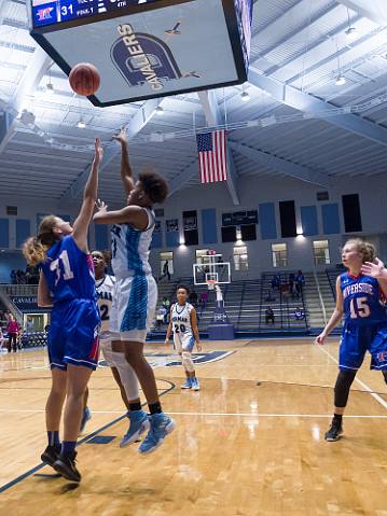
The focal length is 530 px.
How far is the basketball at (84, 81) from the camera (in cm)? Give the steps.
Endpoints: (84, 62), (84, 96)
True span: about 26.4 cm
Span in pixels = 96 - 62 = 34 px
Distance = focal length * true span / span in pixels = 530 * 26.4 / 34 = 411.5 cm
